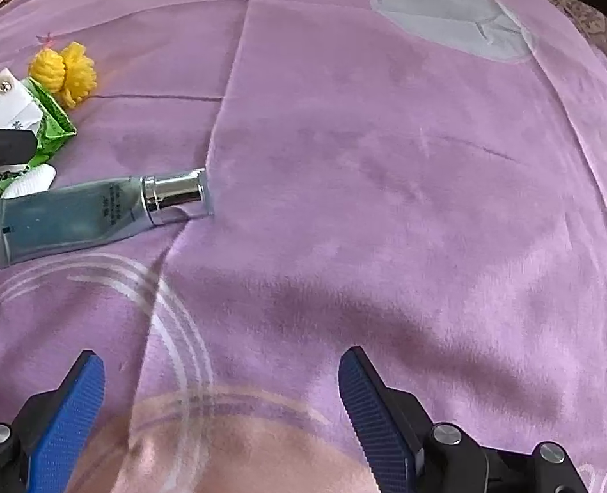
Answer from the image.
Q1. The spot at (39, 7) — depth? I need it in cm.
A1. 35.8 centimeters.

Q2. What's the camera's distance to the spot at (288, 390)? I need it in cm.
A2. Its depth is about 14.0 centimeters.

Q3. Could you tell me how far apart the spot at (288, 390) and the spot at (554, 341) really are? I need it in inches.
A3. I get 4.8 inches.

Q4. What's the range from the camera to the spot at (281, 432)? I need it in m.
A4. The camera is 0.132 meters from the spot at (281, 432).

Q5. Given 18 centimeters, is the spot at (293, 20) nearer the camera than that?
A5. No

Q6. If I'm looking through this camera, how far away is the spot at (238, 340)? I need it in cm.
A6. It's about 14.9 centimeters away.

